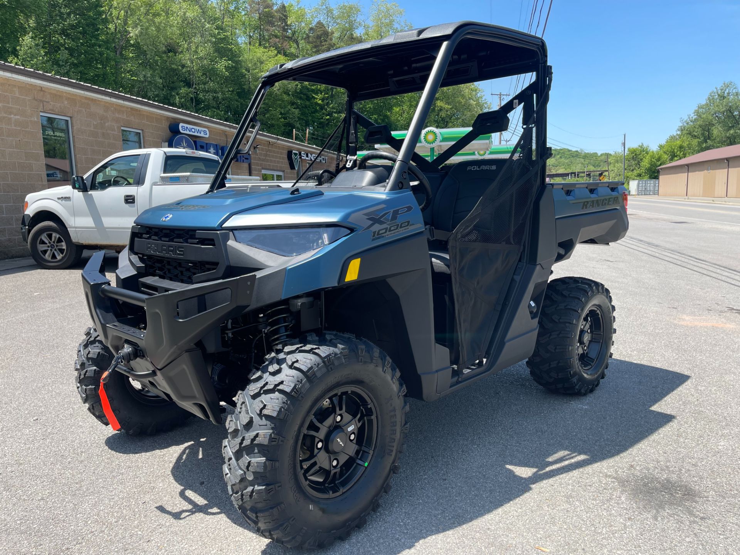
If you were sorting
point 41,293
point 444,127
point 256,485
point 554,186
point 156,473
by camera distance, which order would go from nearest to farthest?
point 256,485, point 156,473, point 554,186, point 444,127, point 41,293

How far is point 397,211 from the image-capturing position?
101 inches

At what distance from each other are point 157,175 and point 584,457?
27.5ft

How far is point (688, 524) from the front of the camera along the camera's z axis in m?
2.53

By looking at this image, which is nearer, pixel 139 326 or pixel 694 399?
pixel 139 326

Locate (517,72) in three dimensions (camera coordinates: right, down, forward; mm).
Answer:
(1061, -1479, 3875)

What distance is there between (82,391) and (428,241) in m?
2.45

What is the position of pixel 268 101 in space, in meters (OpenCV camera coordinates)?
(-0.75, -1.30, 3.94)

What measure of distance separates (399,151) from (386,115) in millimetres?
1700

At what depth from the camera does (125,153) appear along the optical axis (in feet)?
31.3

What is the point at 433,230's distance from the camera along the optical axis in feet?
10.5

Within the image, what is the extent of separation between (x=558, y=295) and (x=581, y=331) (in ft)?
1.25

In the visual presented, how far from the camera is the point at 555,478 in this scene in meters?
2.94

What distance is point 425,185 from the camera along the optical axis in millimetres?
2803

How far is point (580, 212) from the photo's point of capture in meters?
4.05

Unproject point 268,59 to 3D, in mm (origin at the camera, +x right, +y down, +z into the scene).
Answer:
(-8717, -18670, 45906)

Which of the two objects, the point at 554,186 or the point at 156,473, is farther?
the point at 554,186

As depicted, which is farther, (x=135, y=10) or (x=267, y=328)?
(x=135, y=10)

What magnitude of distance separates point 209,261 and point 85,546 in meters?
1.37

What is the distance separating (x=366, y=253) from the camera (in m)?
2.40

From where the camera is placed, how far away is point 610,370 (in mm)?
4770

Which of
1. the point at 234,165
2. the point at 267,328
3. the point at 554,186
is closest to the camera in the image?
the point at 267,328

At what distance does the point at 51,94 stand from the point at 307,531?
526 inches
